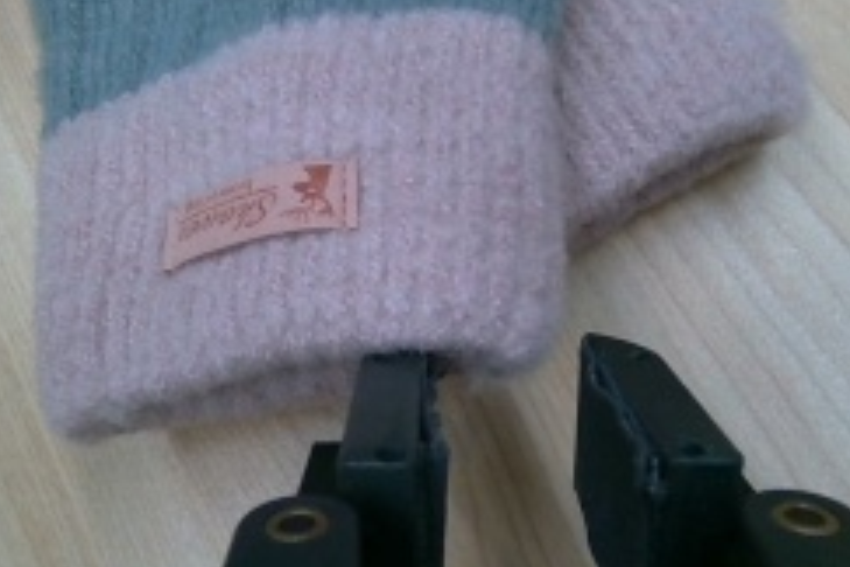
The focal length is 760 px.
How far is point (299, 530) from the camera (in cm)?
6.9
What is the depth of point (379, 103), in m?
0.111
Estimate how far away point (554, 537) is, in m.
0.125
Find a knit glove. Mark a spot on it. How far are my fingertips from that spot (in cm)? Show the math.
Where the fingertips would meet: pixel (499, 390), depth: about 11.2 cm
Knit glove: pixel (302, 155), depth: about 11.1 cm
Ahead = object depth - fingertip depth = 11.1 - 11.2 = -0.1 cm
Right of the fingertips: about -2.9 cm
Down from the fingertips: about -3.4 cm
Total distance = sqrt(ahead^2 + right^2 + down^2) = sqrt((-0.1)^2 + (-2.9)^2 + (-3.4)^2) = 4.5 cm
